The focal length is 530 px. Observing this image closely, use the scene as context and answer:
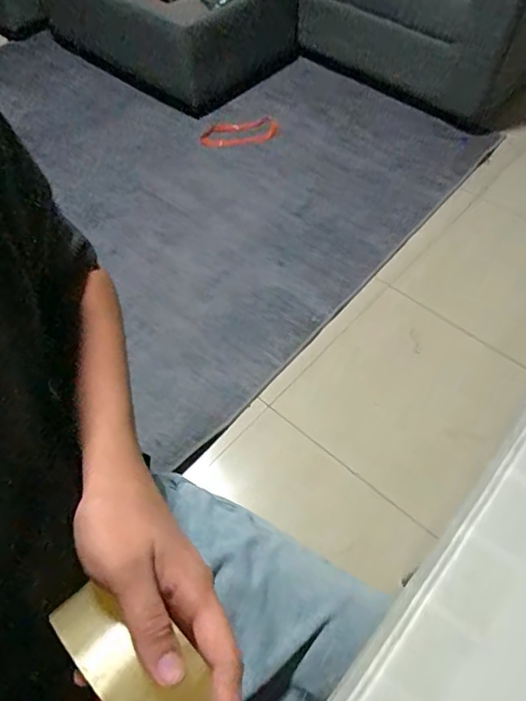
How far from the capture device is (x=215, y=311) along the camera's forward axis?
1.377m

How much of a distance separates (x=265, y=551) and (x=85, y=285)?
302 millimetres

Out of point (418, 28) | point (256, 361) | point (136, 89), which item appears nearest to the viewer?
point (256, 361)

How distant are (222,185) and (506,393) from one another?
99.1 cm

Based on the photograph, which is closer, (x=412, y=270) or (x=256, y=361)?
(x=256, y=361)

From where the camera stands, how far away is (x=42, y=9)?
1.958 meters

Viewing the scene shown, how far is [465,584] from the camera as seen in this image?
333mm

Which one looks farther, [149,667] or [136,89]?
[136,89]

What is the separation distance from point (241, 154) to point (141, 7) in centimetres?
62.6

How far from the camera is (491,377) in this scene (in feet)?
4.123

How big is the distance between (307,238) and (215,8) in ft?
2.798

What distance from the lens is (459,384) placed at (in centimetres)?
125.9

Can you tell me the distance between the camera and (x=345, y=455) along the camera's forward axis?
1167 millimetres

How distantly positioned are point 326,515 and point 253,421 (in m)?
0.265

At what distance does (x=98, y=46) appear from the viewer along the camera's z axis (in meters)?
1.928

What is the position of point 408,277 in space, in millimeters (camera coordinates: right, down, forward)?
(581, -291, 2094)

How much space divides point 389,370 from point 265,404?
0.325m

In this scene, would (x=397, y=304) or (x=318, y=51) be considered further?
(x=318, y=51)

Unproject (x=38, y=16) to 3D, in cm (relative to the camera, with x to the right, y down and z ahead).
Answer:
(-84.5, -125.8, 198.1)

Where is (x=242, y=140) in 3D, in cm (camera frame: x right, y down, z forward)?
(-6.5, -68.5, 171.7)

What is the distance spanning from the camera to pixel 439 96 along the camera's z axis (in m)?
1.941

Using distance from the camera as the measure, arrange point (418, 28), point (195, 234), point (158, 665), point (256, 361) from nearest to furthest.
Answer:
point (158, 665), point (256, 361), point (195, 234), point (418, 28)

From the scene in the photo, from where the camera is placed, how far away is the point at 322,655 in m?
0.478
